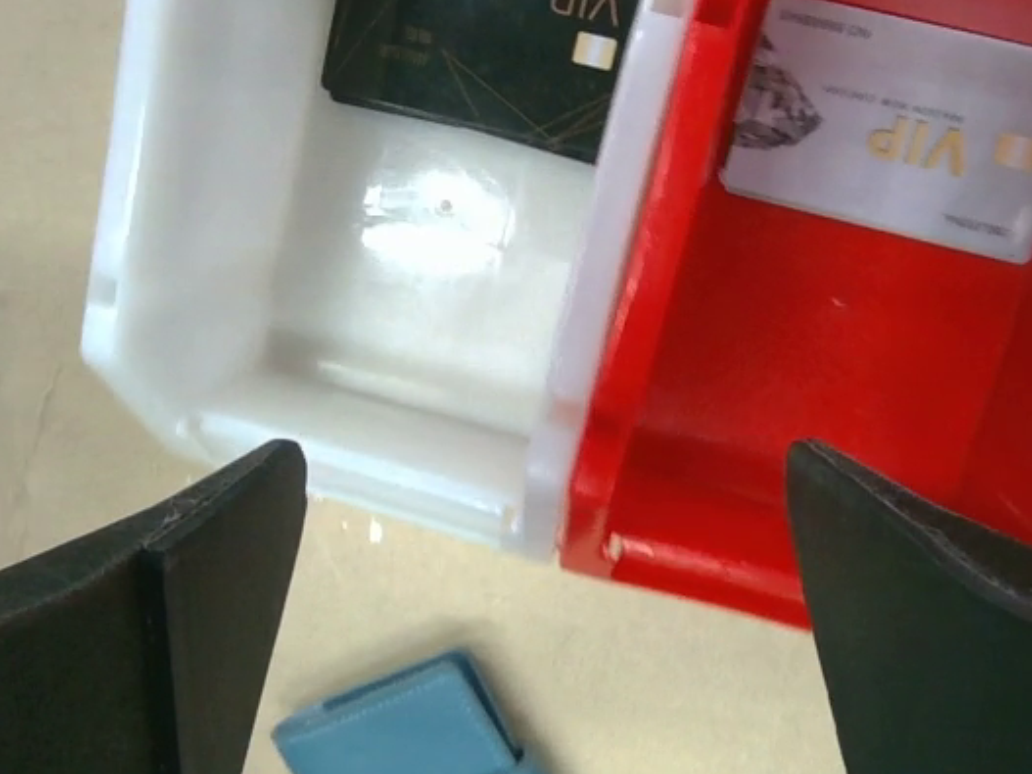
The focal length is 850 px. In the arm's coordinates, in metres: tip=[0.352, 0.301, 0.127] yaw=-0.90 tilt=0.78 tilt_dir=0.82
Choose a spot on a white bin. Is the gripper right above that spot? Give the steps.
White bin: pixel (337, 247)
Going straight down, the gripper lands at: (568, 419)
Error right in the picture: about -0.083 m
Error up in the picture: about 0.039 m
Picture right, in the arm's axes = (cos(yaw), sin(yaw)) = (cos(-0.90), sin(-0.90)) = (0.622, -0.783)
Picture up, in the arm's axes = (-sin(yaw), cos(yaw)) = (0.783, 0.622)
Move = error right * picture right + error up * picture up = -0.083 * (0.622, -0.783) + 0.039 * (0.783, 0.622) = (-0.021, 0.089) m
New position = tip + move = (0.352, 0.301) + (-0.021, 0.089) = (0.331, 0.390) m
Distance to move = sqrt((-0.021)^2 + 0.089^2) = 0.091 m
Lined up (within 0.02 m)? 0.091 >= 0.02, so no
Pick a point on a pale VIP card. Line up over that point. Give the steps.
Pale VIP card: pixel (901, 122)
Going straight down, the gripper lands at: (568, 419)
Error right in the picture: about 0.085 m
Error up in the picture: about 0.074 m
Picture right, in the arm's axes = (cos(yaw), sin(yaw)) = (cos(-0.90), sin(-0.90)) = (0.622, -0.783)
Picture up, in the arm's axes = (-sin(yaw), cos(yaw)) = (0.783, 0.622)
Move = error right * picture right + error up * picture up = 0.085 * (0.622, -0.783) + 0.074 * (0.783, 0.622) = (0.111, -0.021) m
New position = tip + move = (0.352, 0.301) + (0.111, -0.021) = (0.463, 0.280) m
Distance to move = sqrt(0.111^2 + (-0.021)^2) = 0.113 m
Lined up to begin with (within 0.02 m)? 0.113 >= 0.02, so no
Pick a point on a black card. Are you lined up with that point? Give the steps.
Black card: pixel (482, 12)
Going straight down, the gripper lands at: (568, 419)
Error right in the picture: about -0.033 m
Error up in the picture: about 0.105 m
Picture right, in the arm's axes = (cos(yaw), sin(yaw)) = (cos(-0.90), sin(-0.90)) = (0.622, -0.783)
Picture up, in the arm's axes = (-sin(yaw), cos(yaw)) = (0.783, 0.622)
Move = error right * picture right + error up * picture up = -0.033 * (0.622, -0.783) + 0.105 * (0.783, 0.622) = (0.062, 0.091) m
New position = tip + move = (0.352, 0.301) + (0.062, 0.091) = (0.414, 0.392) m
Distance to move = sqrt(0.062^2 + 0.091^2) = 0.110 m
Lined up (within 0.02 m)? 0.110 >= 0.02, so no
